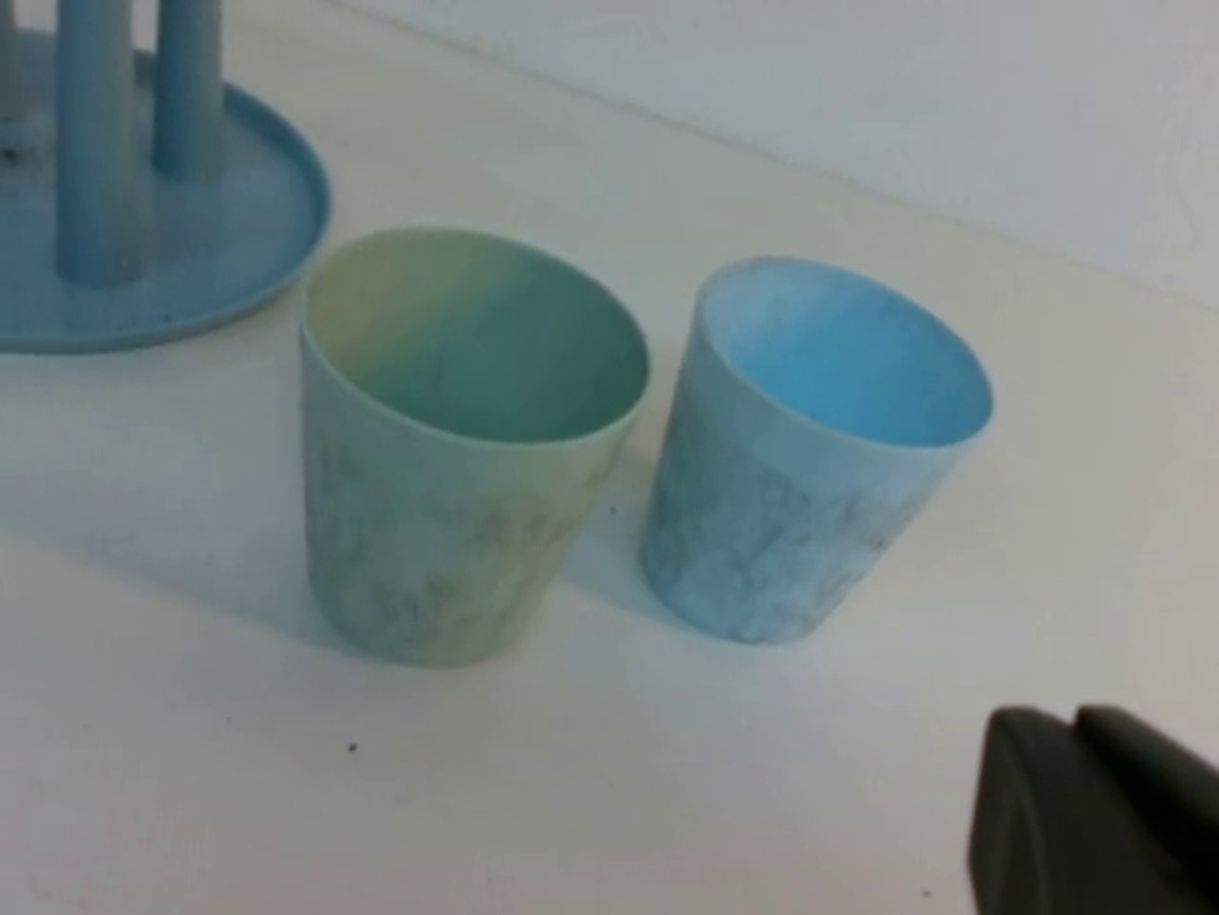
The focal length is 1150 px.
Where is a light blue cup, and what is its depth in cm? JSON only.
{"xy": [818, 448], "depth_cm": 26.1}
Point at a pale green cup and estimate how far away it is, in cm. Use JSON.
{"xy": [461, 439], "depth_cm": 22.4}
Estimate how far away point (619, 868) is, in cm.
26.6
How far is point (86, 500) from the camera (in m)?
0.30
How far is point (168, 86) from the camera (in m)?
0.39
